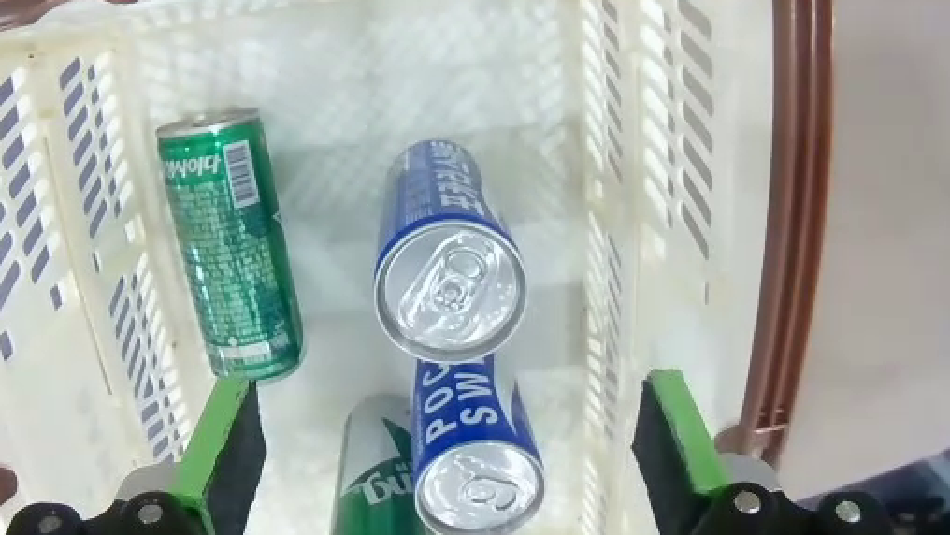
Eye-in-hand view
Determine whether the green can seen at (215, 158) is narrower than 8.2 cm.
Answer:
yes
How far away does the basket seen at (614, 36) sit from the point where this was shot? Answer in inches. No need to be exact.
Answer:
about 10 in
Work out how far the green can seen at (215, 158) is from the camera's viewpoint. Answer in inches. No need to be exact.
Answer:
about 11 in
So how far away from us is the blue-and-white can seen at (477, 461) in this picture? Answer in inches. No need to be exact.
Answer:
about 9 in
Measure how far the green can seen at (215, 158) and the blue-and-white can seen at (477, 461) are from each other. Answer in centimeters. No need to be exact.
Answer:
about 17 cm
